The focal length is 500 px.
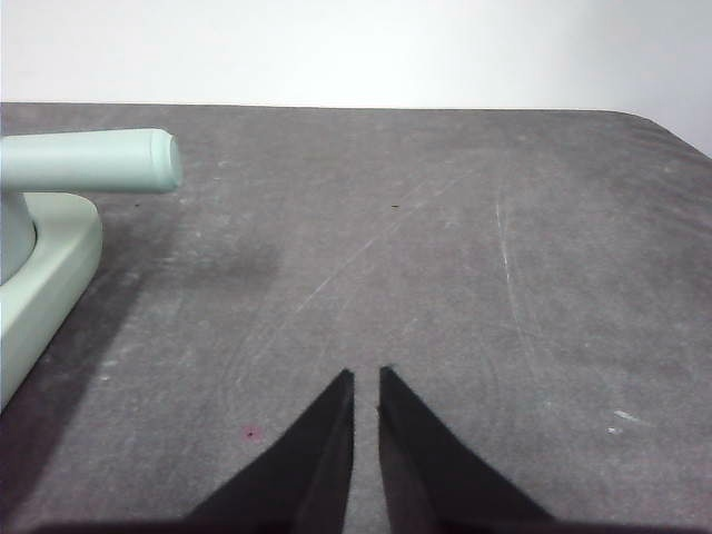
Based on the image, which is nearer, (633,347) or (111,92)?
(633,347)

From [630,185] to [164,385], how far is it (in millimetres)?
482

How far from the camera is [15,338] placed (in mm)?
231

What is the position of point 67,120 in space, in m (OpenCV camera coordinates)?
(-0.362, -0.176, 0.613)

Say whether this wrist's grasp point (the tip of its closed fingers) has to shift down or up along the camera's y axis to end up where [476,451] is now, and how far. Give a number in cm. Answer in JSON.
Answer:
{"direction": "down", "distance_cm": 6.2}

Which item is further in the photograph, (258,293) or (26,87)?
(26,87)

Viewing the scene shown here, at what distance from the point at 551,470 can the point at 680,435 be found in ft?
0.26

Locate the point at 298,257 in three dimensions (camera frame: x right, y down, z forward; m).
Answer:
(-0.051, -0.006, 0.384)

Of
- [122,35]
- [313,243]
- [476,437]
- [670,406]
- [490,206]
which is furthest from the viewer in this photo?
[122,35]

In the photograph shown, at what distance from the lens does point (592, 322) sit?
335 millimetres

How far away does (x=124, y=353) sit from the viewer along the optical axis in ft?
0.96

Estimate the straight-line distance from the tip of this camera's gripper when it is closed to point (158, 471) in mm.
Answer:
158

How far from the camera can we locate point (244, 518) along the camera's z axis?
0.219ft

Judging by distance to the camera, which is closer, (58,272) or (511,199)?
(58,272)

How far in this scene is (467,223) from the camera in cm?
44.0

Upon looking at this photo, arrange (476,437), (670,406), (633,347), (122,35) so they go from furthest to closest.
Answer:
(122,35)
(633,347)
(670,406)
(476,437)

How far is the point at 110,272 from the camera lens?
356mm

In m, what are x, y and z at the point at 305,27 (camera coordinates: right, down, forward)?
(-0.077, -0.307, 0.649)

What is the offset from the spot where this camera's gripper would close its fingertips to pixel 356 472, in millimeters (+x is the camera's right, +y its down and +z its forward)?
(-5, 67, 112)

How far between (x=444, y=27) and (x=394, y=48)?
0.07 meters

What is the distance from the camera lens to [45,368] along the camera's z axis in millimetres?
279

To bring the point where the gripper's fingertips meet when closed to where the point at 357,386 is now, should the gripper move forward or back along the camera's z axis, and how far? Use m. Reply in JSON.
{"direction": "forward", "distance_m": 0.156}

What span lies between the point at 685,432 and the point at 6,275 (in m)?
0.36

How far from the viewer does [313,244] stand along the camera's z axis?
401mm

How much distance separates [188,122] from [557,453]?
557 millimetres

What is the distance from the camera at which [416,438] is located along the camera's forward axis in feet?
0.28

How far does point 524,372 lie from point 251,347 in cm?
16.1
